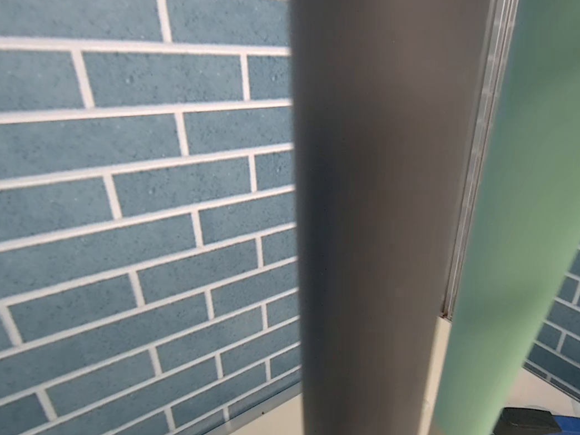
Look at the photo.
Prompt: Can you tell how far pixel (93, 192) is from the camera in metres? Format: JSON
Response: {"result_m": 0.321}

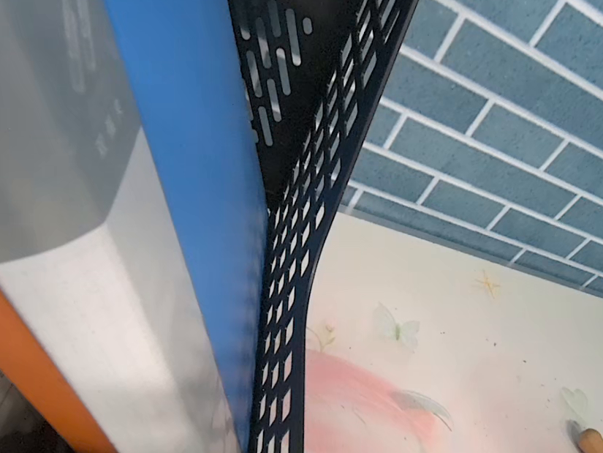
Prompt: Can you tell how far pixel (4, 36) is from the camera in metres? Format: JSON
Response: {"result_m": 0.083}

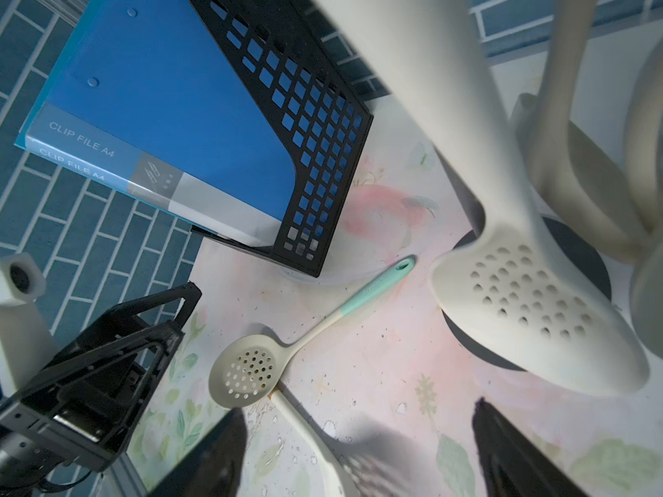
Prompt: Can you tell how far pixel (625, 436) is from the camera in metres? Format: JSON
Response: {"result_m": 0.183}

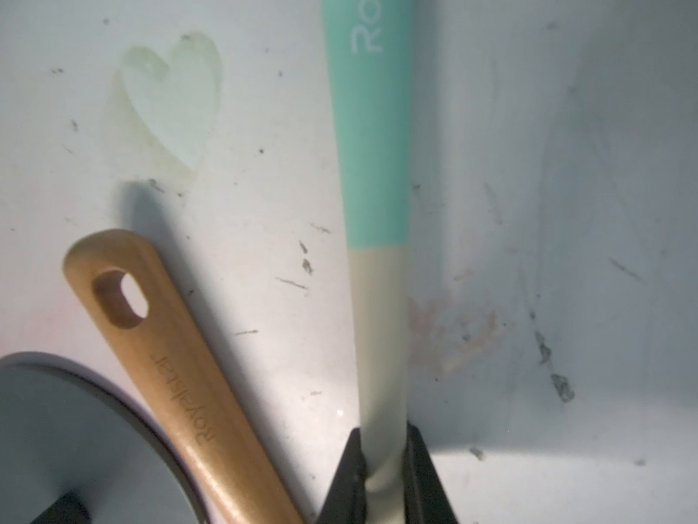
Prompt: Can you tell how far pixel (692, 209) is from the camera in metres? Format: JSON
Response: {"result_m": 0.060}

